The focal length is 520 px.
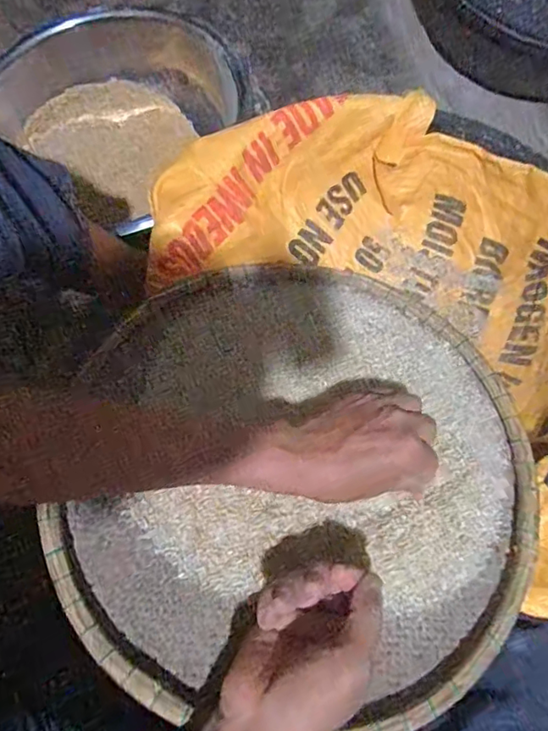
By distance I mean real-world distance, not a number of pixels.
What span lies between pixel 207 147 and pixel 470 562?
483mm

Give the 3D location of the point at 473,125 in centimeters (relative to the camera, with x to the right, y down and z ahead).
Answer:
(23.2, -27.9, 58.0)

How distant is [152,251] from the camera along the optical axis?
547 millimetres

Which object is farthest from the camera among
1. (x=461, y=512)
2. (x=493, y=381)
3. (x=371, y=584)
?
(x=493, y=381)

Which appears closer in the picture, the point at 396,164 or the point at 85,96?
the point at 396,164

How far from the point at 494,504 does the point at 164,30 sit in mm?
787

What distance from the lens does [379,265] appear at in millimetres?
678

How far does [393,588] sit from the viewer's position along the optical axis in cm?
40.4

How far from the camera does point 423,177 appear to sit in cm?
63.7

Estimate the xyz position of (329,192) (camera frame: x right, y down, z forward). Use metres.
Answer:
(0.073, -0.223, 0.660)

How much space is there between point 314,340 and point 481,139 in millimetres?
322

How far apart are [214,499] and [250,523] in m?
0.04

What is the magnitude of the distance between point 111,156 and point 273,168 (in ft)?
1.09

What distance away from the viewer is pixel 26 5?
101.2 centimetres

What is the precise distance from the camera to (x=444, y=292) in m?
0.68

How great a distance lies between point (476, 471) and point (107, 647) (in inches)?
12.20

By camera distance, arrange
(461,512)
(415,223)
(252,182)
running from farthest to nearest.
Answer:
(415,223), (252,182), (461,512)

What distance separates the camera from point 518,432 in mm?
449

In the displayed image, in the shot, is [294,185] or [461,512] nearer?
[461,512]

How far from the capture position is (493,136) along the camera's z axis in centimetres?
57.4

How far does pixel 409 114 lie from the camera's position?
22.85 inches

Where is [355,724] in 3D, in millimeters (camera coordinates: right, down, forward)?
(55, 236, 351)

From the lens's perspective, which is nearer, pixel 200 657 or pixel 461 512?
pixel 200 657
